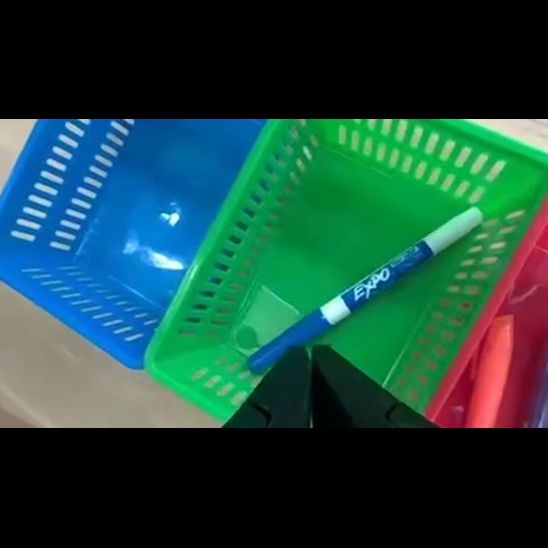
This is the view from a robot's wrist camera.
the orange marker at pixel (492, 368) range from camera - 20.1 centimetres
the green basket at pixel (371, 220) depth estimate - 23.0 centimetres
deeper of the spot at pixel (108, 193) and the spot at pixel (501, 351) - The spot at pixel (108, 193)
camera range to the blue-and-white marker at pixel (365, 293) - 21.4 centimetres
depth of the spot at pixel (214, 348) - 23.2 centimetres
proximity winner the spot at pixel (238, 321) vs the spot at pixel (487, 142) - The spot at pixel (487, 142)
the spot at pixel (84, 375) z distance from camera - 26.4 centimetres
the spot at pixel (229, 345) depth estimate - 23.8 centimetres
